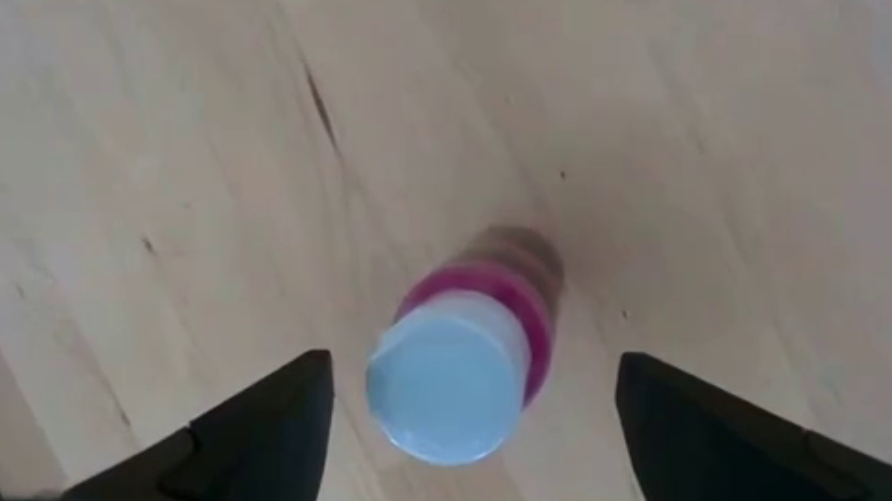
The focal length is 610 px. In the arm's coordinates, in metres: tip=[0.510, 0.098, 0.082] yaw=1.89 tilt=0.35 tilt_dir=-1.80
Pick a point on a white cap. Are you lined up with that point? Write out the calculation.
White cap: at (444, 382)
Where the gripper would land: (483, 378)
Gap right in the image: about -0.004 m
Gap up in the image: about 0.003 m
Image right, in the arm's axes = (cos(yaw), sin(yaw)) = (cos(1.89), sin(1.89)) = (-0.314, 0.949)
Image up, in the arm's axes = (-sin(yaw), cos(yaw)) = (-0.949, -0.314)
Move = gap right * image right + gap up * image up = -0.004 * (-0.314, 0.949) + 0.003 * (-0.949, -0.314) = (-0.002, -0.005) m
Goal = tip + move = (0.510, 0.098) + (-0.002, -0.005) = (0.508, 0.093) m
Length of the move = sqrt((-0.002)^2 + (-0.005)^2) = 0.005 m
Lined up (within 0.02 m)? 0.005 < 0.02, so yes
